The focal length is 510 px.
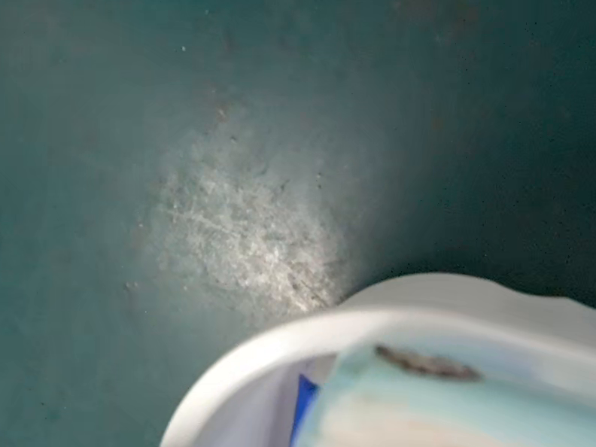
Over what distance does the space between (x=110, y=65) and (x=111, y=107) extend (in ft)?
0.041

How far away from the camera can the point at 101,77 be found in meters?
0.157

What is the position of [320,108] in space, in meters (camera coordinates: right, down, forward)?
(0.006, -0.029, 0.138)

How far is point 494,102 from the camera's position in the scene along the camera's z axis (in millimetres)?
126

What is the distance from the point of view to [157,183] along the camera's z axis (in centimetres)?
15.8

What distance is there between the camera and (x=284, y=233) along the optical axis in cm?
14.8

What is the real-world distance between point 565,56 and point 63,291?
0.548ft

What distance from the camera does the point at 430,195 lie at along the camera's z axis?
13.5 centimetres

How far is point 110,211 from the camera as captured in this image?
0.165 metres

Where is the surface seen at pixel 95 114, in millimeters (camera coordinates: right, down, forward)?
(-67, -34, 160)

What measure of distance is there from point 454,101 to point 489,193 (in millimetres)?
23

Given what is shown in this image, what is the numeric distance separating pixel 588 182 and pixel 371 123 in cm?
5.1

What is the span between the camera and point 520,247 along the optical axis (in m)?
0.131

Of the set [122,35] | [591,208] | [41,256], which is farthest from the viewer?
[41,256]

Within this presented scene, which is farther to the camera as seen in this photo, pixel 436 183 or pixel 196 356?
pixel 196 356

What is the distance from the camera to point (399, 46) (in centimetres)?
13.0

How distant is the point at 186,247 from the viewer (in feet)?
0.522

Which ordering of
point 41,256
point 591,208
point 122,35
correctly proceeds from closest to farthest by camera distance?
point 591,208 → point 122,35 → point 41,256

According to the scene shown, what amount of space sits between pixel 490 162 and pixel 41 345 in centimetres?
16.8

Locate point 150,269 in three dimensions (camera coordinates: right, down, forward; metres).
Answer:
(-0.050, 0.014, 0.165)

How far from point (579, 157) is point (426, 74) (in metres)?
0.039

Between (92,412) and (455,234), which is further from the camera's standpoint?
(92,412)

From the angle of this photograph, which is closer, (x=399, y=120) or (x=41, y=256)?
(x=399, y=120)
